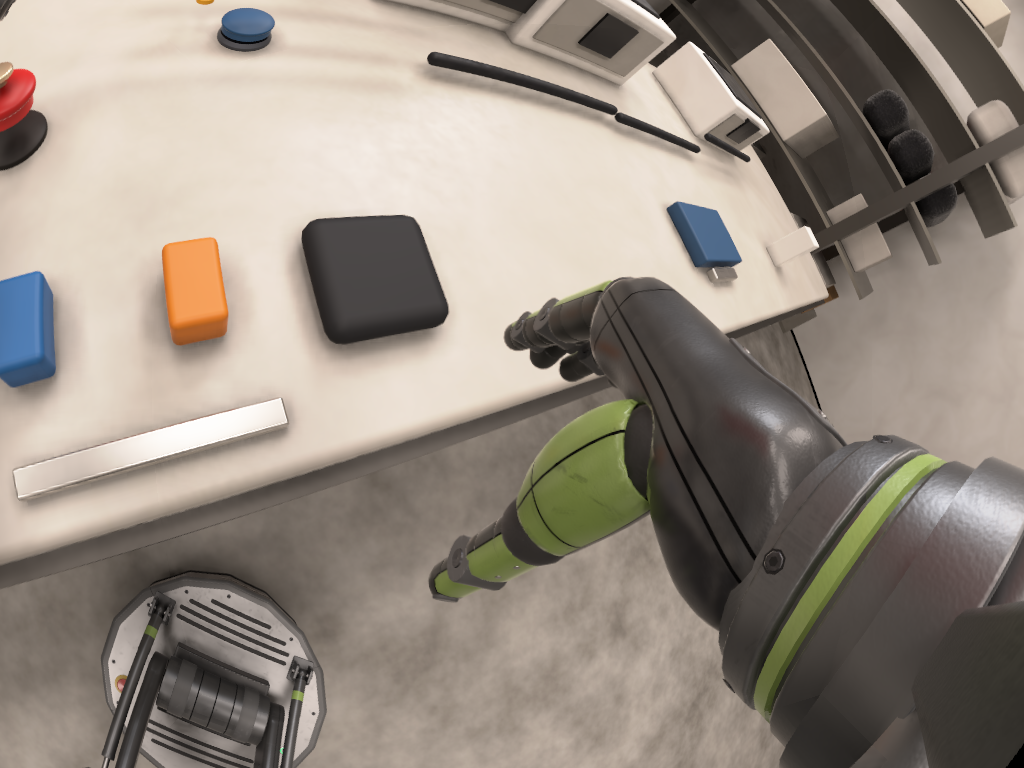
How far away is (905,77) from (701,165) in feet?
8.497

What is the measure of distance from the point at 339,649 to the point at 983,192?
4.112m

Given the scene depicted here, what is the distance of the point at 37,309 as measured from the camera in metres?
0.286

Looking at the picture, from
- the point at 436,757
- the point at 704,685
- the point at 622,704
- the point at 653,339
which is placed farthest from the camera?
the point at 704,685

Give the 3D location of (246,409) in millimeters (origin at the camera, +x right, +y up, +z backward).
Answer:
(-290, -28, -444)

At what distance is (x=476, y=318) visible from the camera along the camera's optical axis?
2.268 ft

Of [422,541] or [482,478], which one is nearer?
[422,541]

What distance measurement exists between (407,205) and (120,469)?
0.554 metres

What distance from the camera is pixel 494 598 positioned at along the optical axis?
137.8 cm

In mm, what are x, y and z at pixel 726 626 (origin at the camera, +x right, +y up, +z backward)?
(37, -42, -66)

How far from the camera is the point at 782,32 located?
3067 mm

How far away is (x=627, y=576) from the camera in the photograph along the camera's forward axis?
5.680 feet

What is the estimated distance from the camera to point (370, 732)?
100.3cm

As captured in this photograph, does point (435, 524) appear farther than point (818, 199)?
No

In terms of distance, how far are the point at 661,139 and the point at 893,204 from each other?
1.831 metres

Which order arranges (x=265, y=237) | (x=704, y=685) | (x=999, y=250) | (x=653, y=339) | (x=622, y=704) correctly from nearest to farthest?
1. (x=653, y=339)
2. (x=265, y=237)
3. (x=622, y=704)
4. (x=704, y=685)
5. (x=999, y=250)

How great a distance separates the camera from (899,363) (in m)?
3.179

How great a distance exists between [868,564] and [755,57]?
3590 millimetres

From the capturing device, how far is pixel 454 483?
4.706 ft

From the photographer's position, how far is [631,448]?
0.315ft

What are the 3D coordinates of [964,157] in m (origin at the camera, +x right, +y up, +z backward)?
(2.616, 1.310, -1.480)

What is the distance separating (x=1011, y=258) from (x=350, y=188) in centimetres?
478.5

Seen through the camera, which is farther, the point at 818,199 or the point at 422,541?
the point at 818,199
